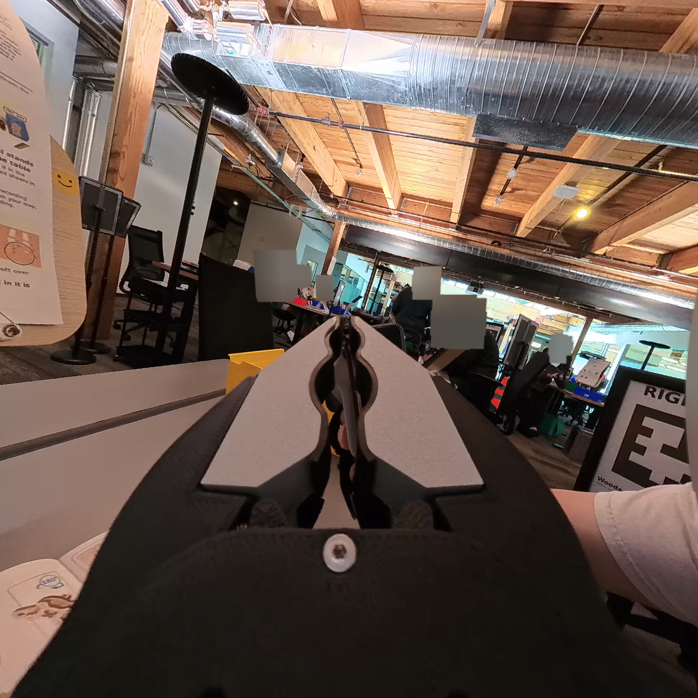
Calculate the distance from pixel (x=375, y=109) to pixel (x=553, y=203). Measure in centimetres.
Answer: Just about 269.5 cm.
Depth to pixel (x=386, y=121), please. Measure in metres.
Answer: 3.934 m or so.
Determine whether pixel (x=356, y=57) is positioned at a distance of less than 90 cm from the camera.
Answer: no
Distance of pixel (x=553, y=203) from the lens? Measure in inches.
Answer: That's 158.6 in.
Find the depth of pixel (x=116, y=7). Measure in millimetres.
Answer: Roughly 2170 mm.
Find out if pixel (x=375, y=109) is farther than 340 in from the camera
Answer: no
